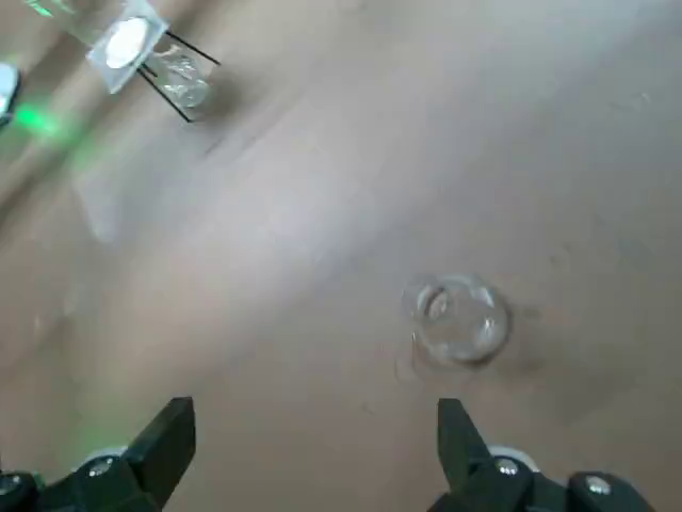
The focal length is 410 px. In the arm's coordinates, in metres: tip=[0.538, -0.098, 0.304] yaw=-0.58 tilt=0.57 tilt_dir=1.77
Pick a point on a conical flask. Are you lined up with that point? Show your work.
Conical flask: pixel (459, 317)
Going straight down, the gripper lands at: (458, 383)
Gap right in the picture ≈ 0.006 m
Gap up in the picture ≈ 0.067 m
Picture right, in the arm's axes = (cos(yaw), sin(yaw)) = (cos(-0.58), sin(-0.58)) = (0.836, -0.548)
Picture up, in the arm's axes = (-sin(yaw), cos(yaw)) = (0.548, 0.836)
Move = gap right × picture right + gap up × picture up = 0.006 × (0.836, -0.548) + 0.067 × (0.548, 0.836) = (0.042, 0.053) m
Goal = tip + move = (0.538, -0.098) + (0.042, 0.053) = (0.580, -0.045) m
Distance to move = √(0.042² + 0.053²) = 0.068 m
Lined up (within 0.02 m)? 0.068 ≥ 0.02, so no
